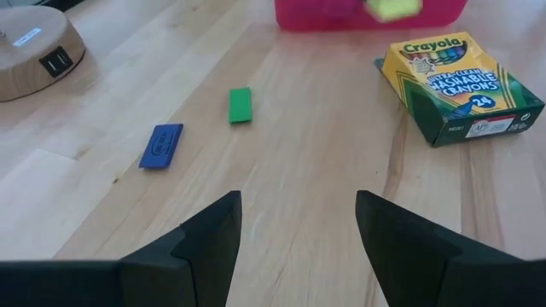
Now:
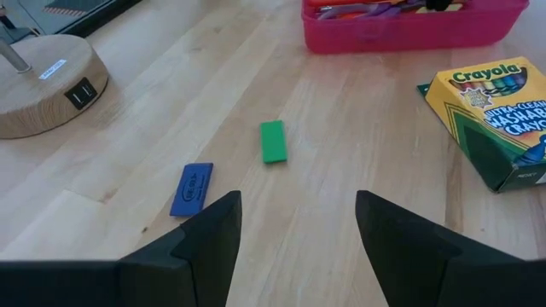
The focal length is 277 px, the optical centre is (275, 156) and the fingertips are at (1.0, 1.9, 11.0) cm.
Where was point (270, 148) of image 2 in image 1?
[236, 111]
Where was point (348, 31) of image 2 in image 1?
[315, 10]
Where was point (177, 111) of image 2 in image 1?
[151, 80]
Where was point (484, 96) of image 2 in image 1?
[428, 65]
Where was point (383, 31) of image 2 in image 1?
[348, 11]
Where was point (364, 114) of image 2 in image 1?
[326, 83]
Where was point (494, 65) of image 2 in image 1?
[440, 38]
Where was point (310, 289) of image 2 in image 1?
[264, 225]
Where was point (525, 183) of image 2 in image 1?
[458, 138]
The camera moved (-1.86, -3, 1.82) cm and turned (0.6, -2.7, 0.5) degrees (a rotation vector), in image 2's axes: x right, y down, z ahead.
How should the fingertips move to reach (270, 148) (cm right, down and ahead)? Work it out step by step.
Same point in image 1: (236, 111)
Lens distortion: small
Corrected for the turn = (236, 111) rotated by (-0.6, 2.7, -0.5) degrees = (249, 114)
Shift in y = 114 − 148 = -34 px
Pixels from centre = 114 − 156 = -42 px
Depth = (focal length × move down − pixels from centre × move ahead) / shift = (277 × (-3) − (-42) × 1.82) / (-34) = (-831 − (-76.44)) / (-34) = -754.56 / (-34) = 22.2 cm
Right of the camera = (x − centre x) × depth / focal length = (270 − 275) × 22.2 / 277 = -0.4 cm
Down from the camera = (y − centre y) × depth / focal length = (148 − 156) × 22.2 / 277 = -0.6 cm
From the fingertips = (right, down, depth) − fingertips = (-0.4, -0.6, 22.2) − (1.0, 1.9, 11.0) = (-1.4, -2.5, 11.2) cm
Would closing now pinch that exact spot? no
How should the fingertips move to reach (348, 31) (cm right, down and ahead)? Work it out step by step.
Same point in image 1: (315, 10)
Lens distortion: small
Corrected for the turn = (315, 10) rotated by (-0.6, 2.7, -0.5) degrees = (327, 12)
Shift in x = 327 − 348 = -21 px
Pixels from centre = 327 − 275 = 52 px
Depth = (focal length × move right − pixels from centre × move ahead) / shift = (277 × (-1.86) − 52 × 1.82) / (-21) = (-515.22 − 94.64) / (-21) = -609.86 / (-21) = 29.0 cm
Right of the camera = (x − centre x) × depth / focal length = (348 − 275) × 29.0 / 277 = 7.6 cm
Down from the camera = (y − centre y) × depth / focal length = (31 − 156) × 29.0 / 277 = -13.1 cm
From the fingertips = (right, down, depth) − fingertips = (7.6, -13.1, 29.0) − (1.0, 1.9, 11.0) = (6.6, -15.0, 18.0) cm
Would closing now pinch that exact spot? no
